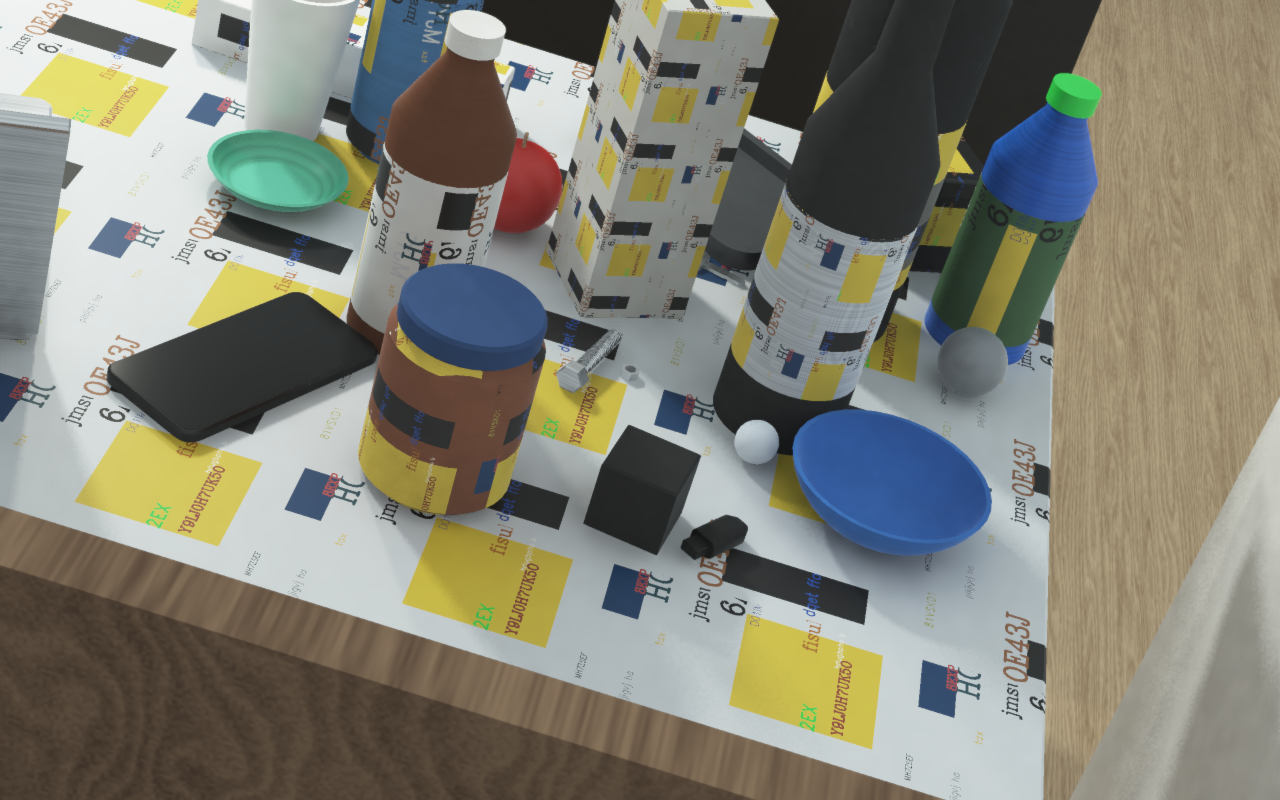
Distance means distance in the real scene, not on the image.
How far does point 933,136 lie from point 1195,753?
24.56 inches

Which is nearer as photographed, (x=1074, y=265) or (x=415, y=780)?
(x=415, y=780)

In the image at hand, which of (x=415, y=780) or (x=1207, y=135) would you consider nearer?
(x=415, y=780)

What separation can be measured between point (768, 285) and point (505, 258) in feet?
0.674

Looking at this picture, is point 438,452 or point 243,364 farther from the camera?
point 243,364

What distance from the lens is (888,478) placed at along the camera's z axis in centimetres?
128.4

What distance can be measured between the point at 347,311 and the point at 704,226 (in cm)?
21.6

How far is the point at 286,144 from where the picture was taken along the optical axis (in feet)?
4.581

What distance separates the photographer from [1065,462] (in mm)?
2543

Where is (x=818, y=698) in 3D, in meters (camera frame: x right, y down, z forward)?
(0.089, 0.149, 1.127)

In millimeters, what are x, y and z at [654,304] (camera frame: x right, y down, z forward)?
(9, -58, 1359)

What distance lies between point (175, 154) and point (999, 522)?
54.4cm

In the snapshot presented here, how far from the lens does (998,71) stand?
182.2 cm

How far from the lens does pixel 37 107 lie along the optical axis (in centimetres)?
135.8

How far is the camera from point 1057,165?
134.6 cm

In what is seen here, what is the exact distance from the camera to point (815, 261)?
1215mm

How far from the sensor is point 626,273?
52.61 inches

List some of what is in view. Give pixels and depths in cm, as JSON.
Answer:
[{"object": "bowl", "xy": [889, 482], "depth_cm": 128.3}]
